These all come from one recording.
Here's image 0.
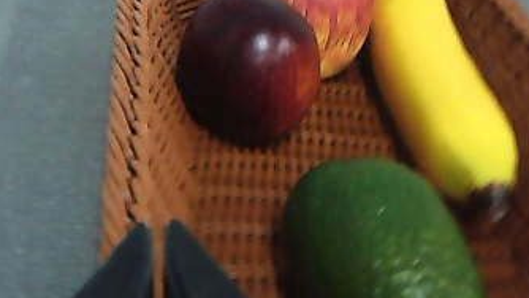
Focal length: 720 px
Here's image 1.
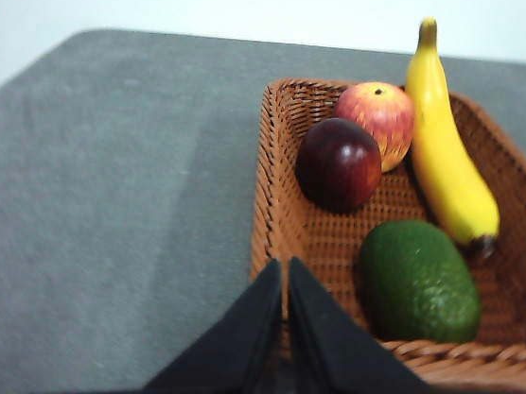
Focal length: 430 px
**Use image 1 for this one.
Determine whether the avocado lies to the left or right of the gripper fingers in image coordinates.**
right

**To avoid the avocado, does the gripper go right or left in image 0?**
left

